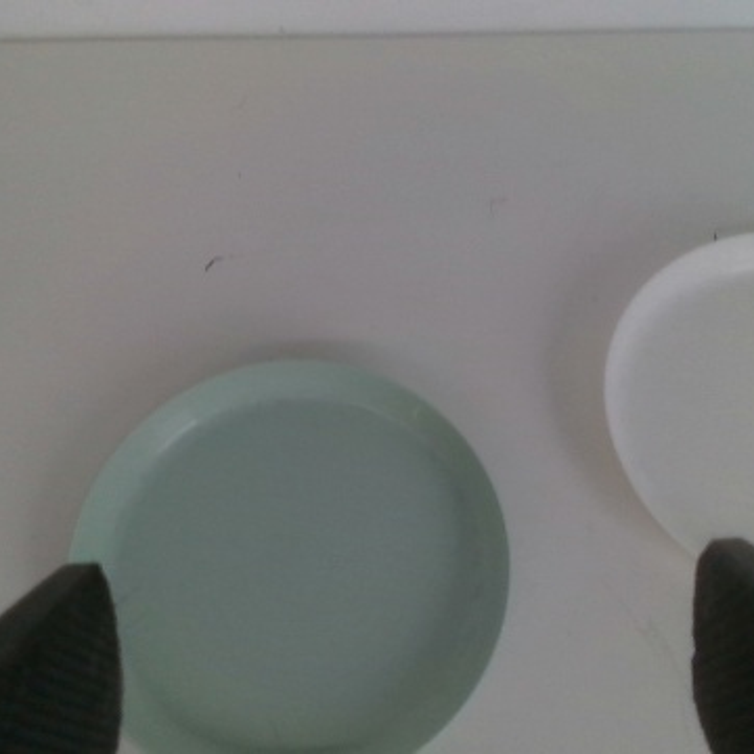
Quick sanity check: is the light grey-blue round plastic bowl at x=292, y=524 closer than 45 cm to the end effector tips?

yes

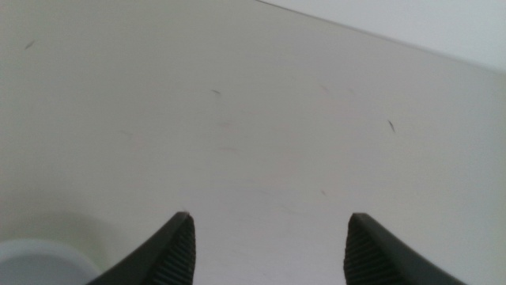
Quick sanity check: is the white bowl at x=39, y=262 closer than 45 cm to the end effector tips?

yes

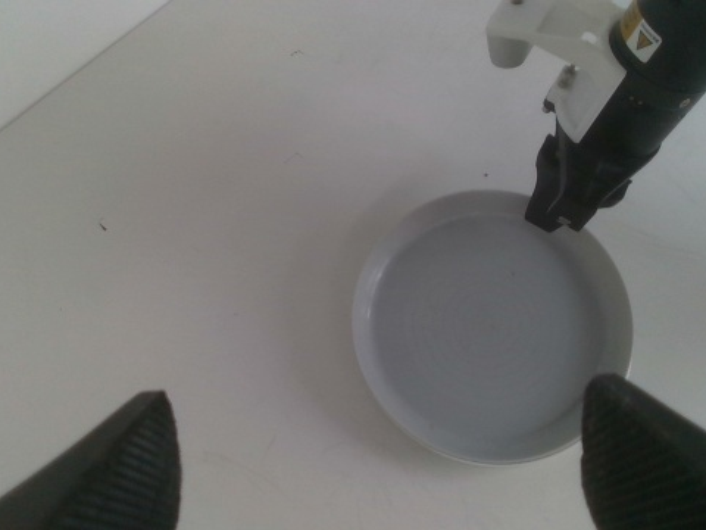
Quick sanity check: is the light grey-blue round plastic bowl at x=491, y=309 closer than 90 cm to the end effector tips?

yes

